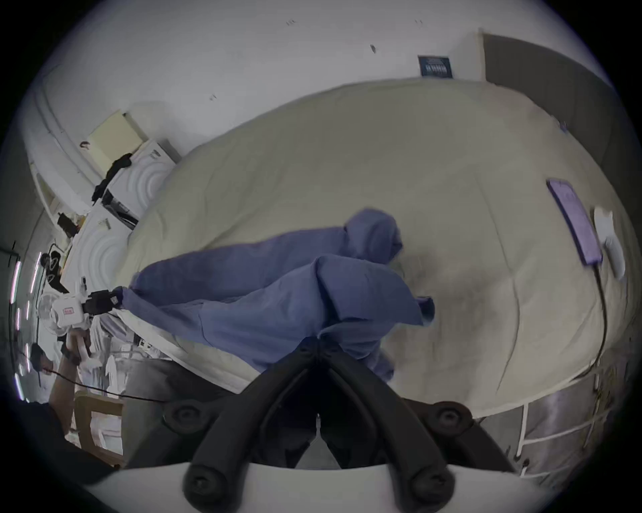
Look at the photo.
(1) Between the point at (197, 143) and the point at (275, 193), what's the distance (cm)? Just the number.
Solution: 139.2
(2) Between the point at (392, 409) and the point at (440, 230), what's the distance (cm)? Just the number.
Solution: 20.0
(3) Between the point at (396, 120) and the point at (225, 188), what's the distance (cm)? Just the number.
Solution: 43.1
